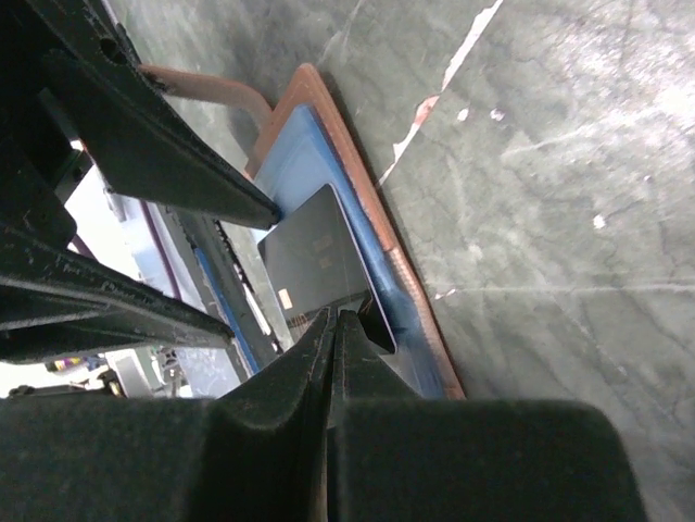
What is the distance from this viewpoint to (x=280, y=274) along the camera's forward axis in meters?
0.194

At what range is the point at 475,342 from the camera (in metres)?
0.123

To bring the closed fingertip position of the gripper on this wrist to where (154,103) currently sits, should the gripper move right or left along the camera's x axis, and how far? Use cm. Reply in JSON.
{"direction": "left", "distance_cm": 6.3}

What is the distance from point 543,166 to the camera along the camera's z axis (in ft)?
0.290

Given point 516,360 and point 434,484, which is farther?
point 516,360

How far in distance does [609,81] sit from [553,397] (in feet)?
0.223

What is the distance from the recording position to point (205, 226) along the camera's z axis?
1.040 ft

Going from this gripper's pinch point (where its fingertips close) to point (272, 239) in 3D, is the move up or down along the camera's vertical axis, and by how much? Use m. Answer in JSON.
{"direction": "up", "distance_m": 0.027}

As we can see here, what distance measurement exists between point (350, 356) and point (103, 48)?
13.3 centimetres

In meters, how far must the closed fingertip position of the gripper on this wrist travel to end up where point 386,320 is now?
0.017

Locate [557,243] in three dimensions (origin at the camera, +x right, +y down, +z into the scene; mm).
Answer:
(41, -3, 92)

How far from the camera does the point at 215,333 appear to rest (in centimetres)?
15.7

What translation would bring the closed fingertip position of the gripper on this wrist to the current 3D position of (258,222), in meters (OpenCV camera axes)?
(-0.032, -0.033, 0.036)

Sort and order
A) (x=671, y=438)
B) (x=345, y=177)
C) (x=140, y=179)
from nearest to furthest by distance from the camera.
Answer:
(x=671, y=438) → (x=345, y=177) → (x=140, y=179)

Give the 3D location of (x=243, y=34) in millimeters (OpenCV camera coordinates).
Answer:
(-39, -84, 175)

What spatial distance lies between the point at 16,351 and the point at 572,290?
173mm

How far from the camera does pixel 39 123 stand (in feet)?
0.548

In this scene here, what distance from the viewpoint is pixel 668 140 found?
6.9 cm

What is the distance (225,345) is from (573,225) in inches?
4.77

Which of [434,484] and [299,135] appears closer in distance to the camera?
[434,484]

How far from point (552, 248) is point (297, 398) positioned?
0.057 m

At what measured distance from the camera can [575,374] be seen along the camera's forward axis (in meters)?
0.099

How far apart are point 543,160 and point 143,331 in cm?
13.6

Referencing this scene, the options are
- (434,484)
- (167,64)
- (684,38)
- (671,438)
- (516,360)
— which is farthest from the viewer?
(167,64)

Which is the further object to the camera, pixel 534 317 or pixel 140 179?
pixel 140 179

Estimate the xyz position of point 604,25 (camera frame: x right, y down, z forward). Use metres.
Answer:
(0.040, -0.036, 0.071)

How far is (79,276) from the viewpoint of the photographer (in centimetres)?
13.3
